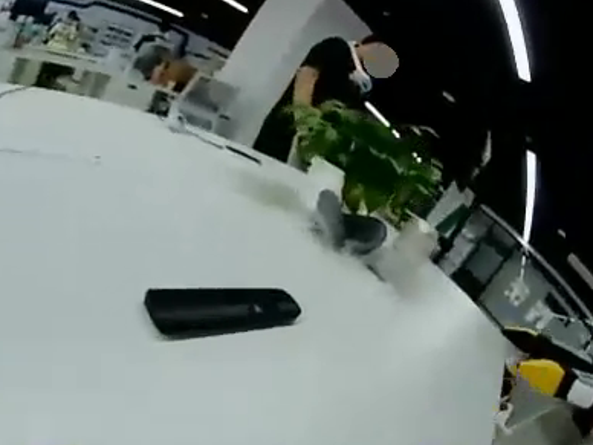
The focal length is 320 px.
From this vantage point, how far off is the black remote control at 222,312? Approximately 0.230 m
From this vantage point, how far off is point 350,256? Approximately 0.641 m
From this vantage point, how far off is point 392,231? Approximately 0.711 m
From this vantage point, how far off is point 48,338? Approximately 0.132 m
